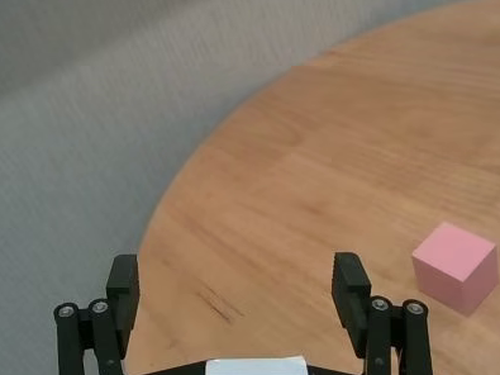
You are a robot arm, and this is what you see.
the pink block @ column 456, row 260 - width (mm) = 44
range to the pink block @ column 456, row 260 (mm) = 255
